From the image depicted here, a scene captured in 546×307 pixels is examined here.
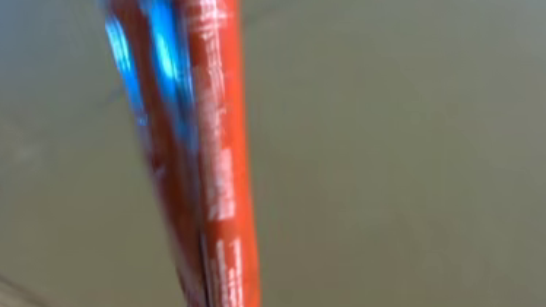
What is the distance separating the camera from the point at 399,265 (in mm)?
433

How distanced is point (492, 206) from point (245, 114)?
0.756 ft

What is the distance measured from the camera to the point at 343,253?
410mm

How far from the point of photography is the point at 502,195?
1.291 feet

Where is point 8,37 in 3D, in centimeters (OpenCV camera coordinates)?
(-14.6, -6.4, 25.3)

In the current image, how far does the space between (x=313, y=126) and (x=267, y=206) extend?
0.078 metres

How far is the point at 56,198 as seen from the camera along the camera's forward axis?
32.9 centimetres

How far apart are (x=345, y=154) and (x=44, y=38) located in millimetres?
206

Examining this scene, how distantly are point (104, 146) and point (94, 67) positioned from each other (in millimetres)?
58

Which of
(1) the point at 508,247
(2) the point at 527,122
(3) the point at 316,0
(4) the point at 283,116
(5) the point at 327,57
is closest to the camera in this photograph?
(3) the point at 316,0

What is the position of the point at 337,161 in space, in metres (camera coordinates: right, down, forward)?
(0.046, 0.006, 0.343)

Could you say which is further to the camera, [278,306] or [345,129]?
[278,306]

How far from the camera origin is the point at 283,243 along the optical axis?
0.390 m

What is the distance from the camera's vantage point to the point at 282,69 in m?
0.290

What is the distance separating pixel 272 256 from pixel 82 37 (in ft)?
0.758

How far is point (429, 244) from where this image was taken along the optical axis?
42.1 centimetres

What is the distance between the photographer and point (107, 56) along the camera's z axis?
268 mm

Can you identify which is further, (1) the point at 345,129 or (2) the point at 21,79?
(1) the point at 345,129

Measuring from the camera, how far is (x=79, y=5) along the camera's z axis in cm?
24.8

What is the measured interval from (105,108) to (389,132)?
7.45 inches

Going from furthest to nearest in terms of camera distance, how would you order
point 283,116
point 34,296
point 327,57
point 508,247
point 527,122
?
point 508,247
point 34,296
point 527,122
point 283,116
point 327,57

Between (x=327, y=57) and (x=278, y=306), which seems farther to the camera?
(x=278, y=306)

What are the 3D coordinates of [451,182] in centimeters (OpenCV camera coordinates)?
(13.7, 2.2, 37.4)
